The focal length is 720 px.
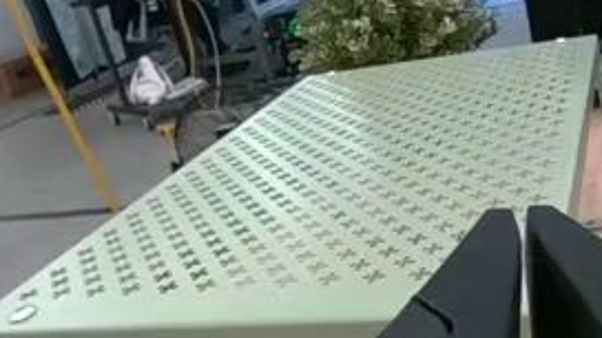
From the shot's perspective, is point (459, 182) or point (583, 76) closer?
point (459, 182)

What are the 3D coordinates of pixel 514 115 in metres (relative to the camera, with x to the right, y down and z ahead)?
(0.107, -0.026, 0.348)

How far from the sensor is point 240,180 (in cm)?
36.8

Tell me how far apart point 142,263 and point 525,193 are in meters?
0.151

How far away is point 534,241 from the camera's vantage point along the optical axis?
0.092m

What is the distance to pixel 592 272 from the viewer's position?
3.06 inches

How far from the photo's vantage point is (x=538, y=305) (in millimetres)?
94

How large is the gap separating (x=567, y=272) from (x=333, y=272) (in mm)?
173

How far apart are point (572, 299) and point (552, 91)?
1.021 ft

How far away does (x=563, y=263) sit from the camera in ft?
0.267

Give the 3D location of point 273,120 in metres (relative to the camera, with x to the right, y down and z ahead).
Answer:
(-0.015, -0.031, 0.455)

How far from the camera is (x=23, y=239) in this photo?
3336 mm

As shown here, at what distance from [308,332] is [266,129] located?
231 millimetres

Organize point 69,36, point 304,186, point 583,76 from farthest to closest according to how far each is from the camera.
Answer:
1. point 69,36
2. point 583,76
3. point 304,186

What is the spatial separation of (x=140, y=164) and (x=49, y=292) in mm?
3667

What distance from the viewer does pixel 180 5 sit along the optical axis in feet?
14.653

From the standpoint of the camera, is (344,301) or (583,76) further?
(583,76)

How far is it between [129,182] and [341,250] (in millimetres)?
3502

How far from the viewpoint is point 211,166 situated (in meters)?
0.400

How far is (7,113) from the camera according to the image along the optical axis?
5.793 m

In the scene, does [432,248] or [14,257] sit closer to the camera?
[432,248]

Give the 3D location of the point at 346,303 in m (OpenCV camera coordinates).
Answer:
(0.015, 0.042, 0.228)

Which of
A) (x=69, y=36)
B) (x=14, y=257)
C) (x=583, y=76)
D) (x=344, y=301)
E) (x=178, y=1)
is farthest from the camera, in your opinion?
(x=69, y=36)
